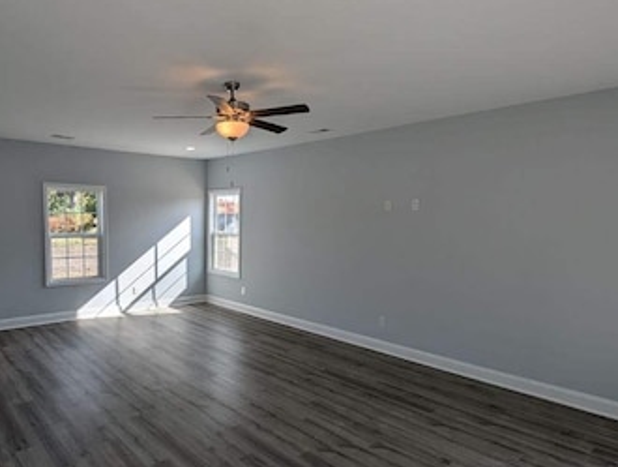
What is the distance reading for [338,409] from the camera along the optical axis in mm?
3949

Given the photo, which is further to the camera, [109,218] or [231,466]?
[109,218]

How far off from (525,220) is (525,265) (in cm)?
41

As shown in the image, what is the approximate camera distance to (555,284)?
4.56m

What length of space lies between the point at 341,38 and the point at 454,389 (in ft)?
11.1

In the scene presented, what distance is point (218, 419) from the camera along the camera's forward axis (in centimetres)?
353

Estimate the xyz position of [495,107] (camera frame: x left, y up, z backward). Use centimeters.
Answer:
(-168, 117, -491)

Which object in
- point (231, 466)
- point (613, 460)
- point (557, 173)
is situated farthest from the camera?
point (557, 173)

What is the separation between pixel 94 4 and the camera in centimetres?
225

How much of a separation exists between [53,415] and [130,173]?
176 inches

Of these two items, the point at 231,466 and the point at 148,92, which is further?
the point at 148,92

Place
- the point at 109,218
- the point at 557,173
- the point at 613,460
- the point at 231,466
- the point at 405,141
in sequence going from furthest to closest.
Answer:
the point at 109,218 → the point at 405,141 → the point at 557,173 → the point at 613,460 → the point at 231,466

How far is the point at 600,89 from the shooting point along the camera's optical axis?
4.33 m

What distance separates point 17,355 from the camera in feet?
15.4

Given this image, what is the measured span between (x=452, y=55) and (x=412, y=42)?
41 cm

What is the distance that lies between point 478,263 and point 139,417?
357 centimetres

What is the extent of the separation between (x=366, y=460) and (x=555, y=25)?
2.81 metres

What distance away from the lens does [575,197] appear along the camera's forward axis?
4.46 meters

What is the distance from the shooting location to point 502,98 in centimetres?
457

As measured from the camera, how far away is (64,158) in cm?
627

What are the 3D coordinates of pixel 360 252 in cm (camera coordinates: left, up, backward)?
(-56, -26, -607)

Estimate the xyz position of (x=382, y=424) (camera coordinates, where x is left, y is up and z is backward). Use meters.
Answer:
(-0.53, -1.50, -3.72)

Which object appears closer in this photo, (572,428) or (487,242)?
(572,428)
